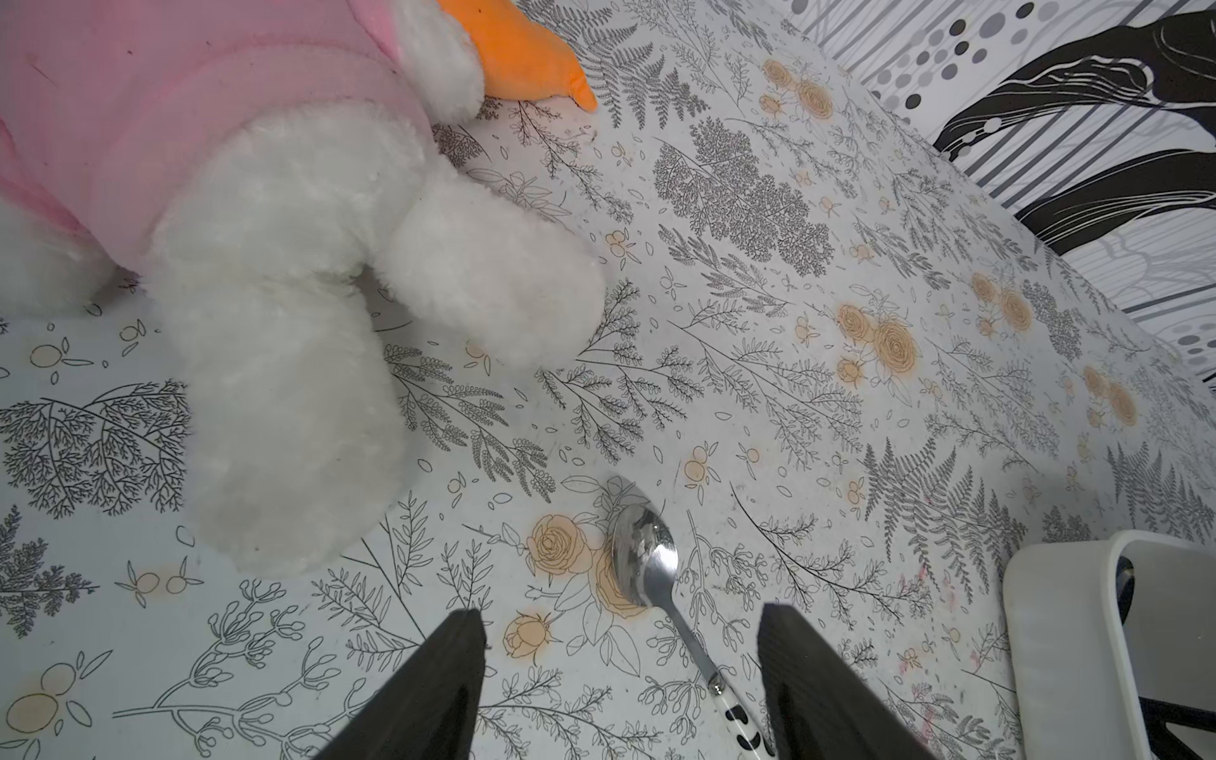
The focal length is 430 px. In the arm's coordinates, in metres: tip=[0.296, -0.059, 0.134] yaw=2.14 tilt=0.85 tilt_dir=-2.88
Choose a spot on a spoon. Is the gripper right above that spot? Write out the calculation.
Spoon: at (643, 544)
Where the gripper would land: (531, 578)
Error right in the image ≈ 0.051 m
Error up in the image ≈ 0.014 m
Image right, in the arm's axes = (cos(yaw), sin(yaw)) = (cos(2.14), sin(2.14)) = (-0.539, 0.842)
Image up, in the arm's axes = (-sin(yaw), cos(yaw)) = (-0.842, -0.539)
Move = error right × image right + error up × image up = 0.051 × (-0.539, 0.842) + 0.014 × (-0.842, -0.539) = (-0.039, 0.035) m
Target = tip + move = (0.296, -0.059) + (-0.039, 0.035) = (0.257, -0.024) m
Length of the move = √((-0.039)² + 0.035²) = 0.052 m
Lined up (within 0.02 m)? 0.052 ≥ 0.02, so no
